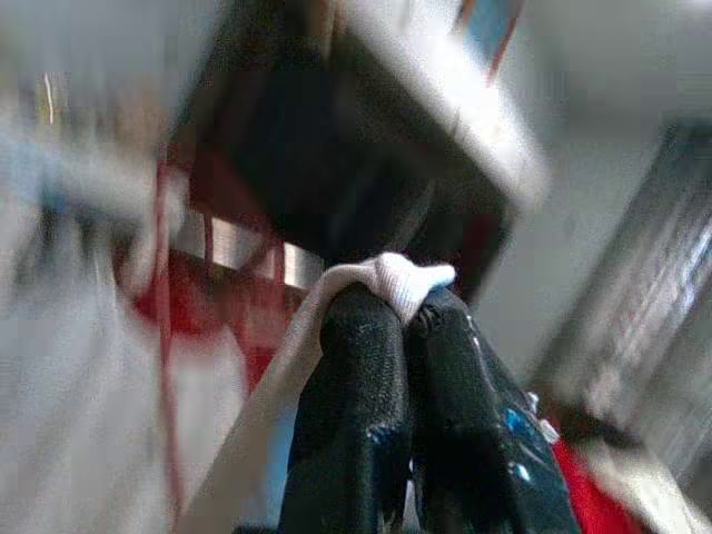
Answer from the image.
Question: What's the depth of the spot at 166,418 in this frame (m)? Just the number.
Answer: 0.634

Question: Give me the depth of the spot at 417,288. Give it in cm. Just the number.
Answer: 8.2

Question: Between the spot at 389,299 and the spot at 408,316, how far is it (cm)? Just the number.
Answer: 0.5

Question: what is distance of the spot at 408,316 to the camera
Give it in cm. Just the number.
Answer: 7.9

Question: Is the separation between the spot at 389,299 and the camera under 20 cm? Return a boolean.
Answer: true

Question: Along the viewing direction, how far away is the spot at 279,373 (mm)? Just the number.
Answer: 96

